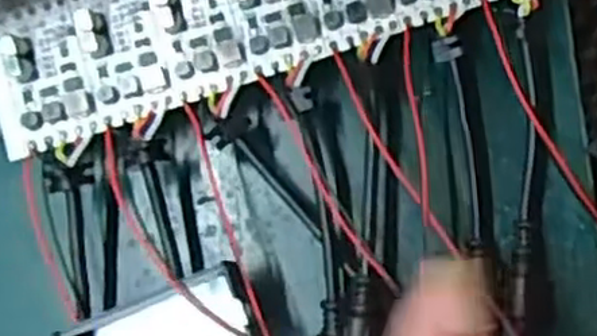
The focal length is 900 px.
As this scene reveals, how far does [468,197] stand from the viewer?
0.27 meters

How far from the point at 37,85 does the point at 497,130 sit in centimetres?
14.1

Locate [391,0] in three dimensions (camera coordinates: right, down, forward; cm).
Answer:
(2.8, -5.0, 26.8)

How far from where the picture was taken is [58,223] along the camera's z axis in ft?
0.89

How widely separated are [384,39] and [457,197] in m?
0.05

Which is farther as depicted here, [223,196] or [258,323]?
[223,196]

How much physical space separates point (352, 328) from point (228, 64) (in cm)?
8.6

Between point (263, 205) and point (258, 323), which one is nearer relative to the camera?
point (258, 323)

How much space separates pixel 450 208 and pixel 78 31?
124mm

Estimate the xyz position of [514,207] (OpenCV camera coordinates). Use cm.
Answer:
(6.6, 1.2, 27.1)

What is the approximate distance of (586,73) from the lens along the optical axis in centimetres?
34.9

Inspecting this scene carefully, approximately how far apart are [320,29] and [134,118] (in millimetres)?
61

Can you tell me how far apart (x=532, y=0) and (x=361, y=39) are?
5.3 centimetres

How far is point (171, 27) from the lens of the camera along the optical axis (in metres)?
0.28

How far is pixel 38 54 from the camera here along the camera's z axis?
28.1 cm

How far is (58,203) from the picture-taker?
0.888 feet

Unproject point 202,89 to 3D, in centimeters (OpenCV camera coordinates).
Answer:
(-2.8, -2.4, 27.4)

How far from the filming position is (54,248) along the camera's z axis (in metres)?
0.27

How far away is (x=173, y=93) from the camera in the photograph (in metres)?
0.27

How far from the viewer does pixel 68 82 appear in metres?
0.28
